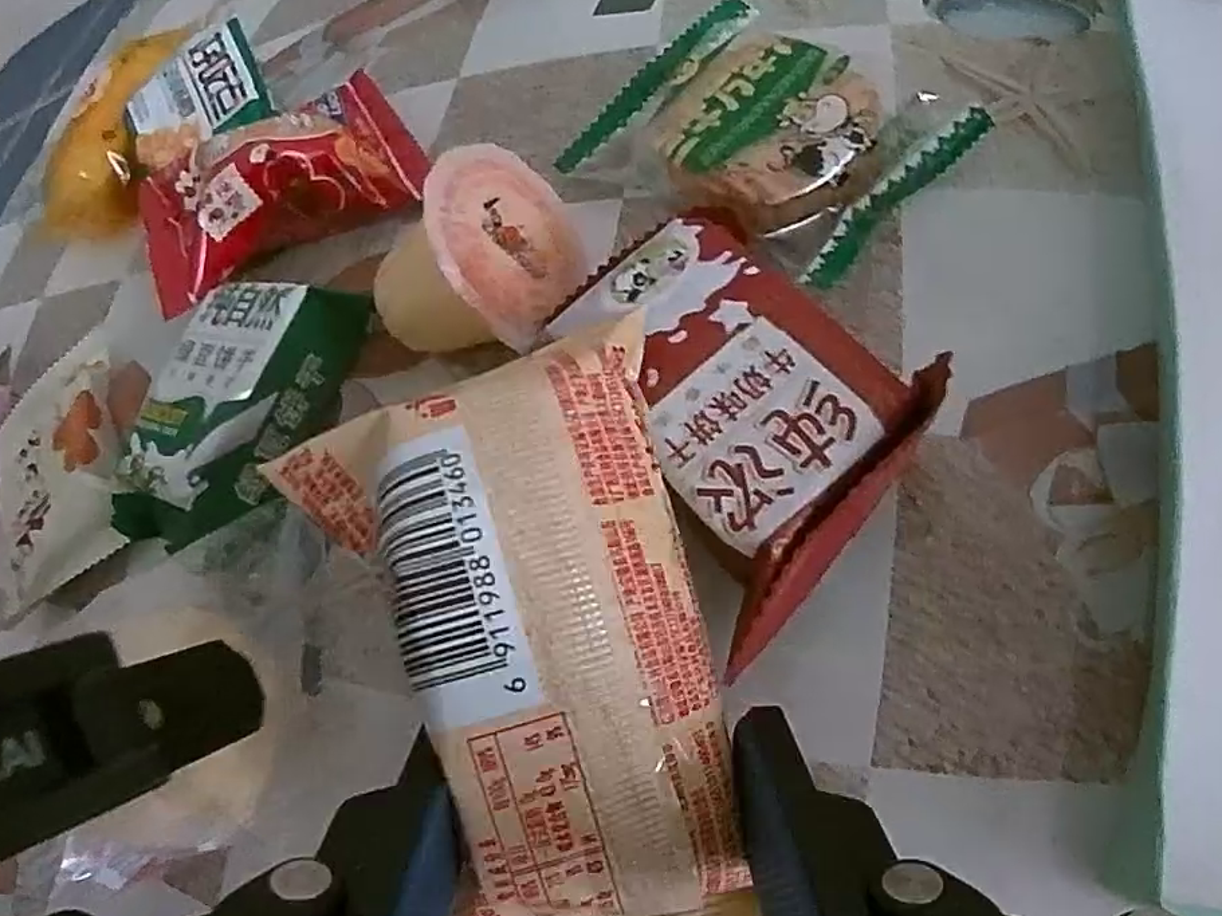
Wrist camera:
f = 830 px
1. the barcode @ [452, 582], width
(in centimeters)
1.6 centimeters
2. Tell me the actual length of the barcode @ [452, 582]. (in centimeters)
3.9 centimeters
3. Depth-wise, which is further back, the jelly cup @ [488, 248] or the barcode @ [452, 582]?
The jelly cup
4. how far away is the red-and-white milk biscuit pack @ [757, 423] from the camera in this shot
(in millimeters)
129 millimeters
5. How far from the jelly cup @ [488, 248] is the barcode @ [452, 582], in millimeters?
82 millimeters
